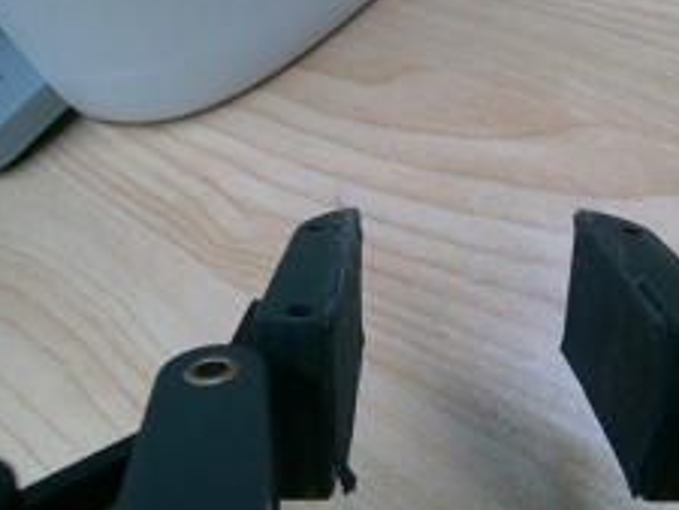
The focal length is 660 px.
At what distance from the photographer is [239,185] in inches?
7.14

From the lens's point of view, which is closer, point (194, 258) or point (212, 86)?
point (194, 258)

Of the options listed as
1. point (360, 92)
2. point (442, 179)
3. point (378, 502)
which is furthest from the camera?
point (360, 92)

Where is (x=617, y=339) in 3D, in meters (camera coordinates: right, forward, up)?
(0.036, 0.082, -0.011)

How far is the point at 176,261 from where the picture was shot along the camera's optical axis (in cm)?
17.2

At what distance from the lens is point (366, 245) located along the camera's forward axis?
0.159 metres

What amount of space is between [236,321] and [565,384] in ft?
0.247

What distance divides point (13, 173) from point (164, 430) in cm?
17.1

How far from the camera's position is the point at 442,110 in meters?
0.178

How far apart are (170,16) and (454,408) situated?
0.397 ft

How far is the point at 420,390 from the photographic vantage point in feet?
0.442

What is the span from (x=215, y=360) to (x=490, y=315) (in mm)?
80

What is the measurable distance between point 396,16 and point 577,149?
0.080 metres

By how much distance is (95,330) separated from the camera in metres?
0.166

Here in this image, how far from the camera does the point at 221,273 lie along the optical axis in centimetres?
16.6

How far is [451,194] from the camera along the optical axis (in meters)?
0.161

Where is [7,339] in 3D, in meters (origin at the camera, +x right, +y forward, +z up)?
(-0.081, 0.172, -0.021)

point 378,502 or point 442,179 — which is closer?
point 378,502

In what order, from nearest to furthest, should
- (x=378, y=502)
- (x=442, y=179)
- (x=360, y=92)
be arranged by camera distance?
(x=378, y=502)
(x=442, y=179)
(x=360, y=92)

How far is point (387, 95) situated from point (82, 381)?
108mm

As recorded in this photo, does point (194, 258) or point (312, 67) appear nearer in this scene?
point (194, 258)

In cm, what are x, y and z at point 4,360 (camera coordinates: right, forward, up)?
(-8.0, 16.8, -2.5)

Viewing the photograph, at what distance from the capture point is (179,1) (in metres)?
0.170
